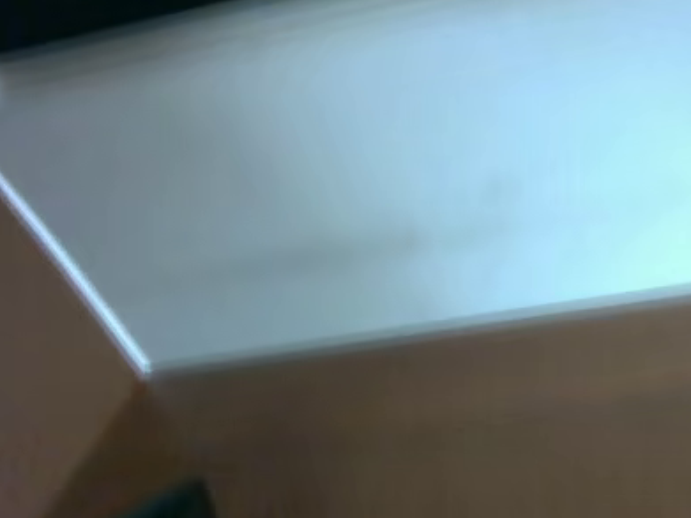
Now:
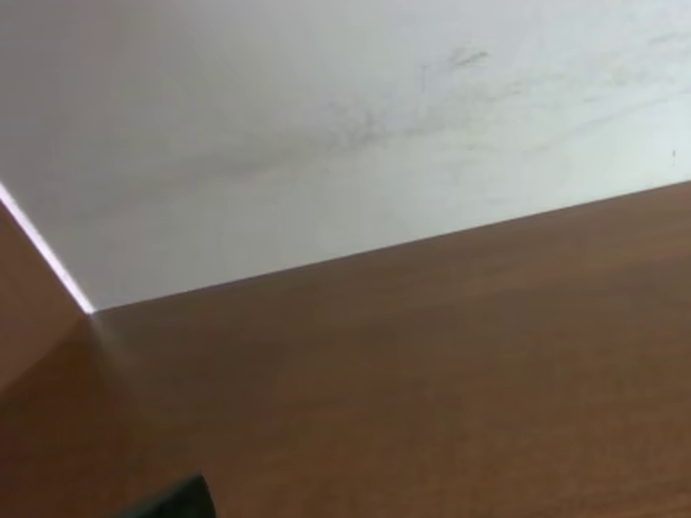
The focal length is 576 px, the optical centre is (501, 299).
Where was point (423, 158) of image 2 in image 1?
[455, 263]
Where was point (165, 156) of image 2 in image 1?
[222, 249]
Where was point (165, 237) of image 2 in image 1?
[215, 312]
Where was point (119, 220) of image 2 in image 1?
[175, 296]
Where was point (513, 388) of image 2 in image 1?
out of view
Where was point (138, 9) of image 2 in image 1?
[210, 133]
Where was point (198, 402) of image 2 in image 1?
[264, 493]
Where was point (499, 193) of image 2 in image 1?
[520, 294]
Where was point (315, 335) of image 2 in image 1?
[360, 430]
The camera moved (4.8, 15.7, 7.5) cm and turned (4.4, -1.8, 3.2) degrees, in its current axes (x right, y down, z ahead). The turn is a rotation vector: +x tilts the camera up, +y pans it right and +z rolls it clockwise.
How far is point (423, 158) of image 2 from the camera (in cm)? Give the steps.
In image 1: (455, 263)
Lens distortion: small
Corrected for the turn = (455, 263) rotated by (-4.4, 1.8, -3.2) degrees = (473, 309)
Shift in y = 309 - 158 = 151 px
Pixels from centre = 309 - 299 = 10 px
Depth = (focal length × move down - pixels from centre × move ahead) / shift = (576 × 15.7 - 10 × 7.5) / 151 = (9043.2 - 75) / 151 = 8968.2 / 151 = 59.4 cm
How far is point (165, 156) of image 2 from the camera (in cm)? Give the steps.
In image 1: (222, 249)
Lens distortion: small
Corrected for the turn = (222, 249) rotated by (-4.4, 1.8, -3.2) degrees = (244, 309)
Shift in y = 309 - 156 = 153 px
Pixels from centre = 309 - 299 = 10 px
Depth = (focal length × move down - pixels from centre × move ahead) / shift = (576 × 15.7 - 10 × 7.5) / 153 = (9043.2 - 75) / 153 = 8968.2 / 153 = 58.6 cm
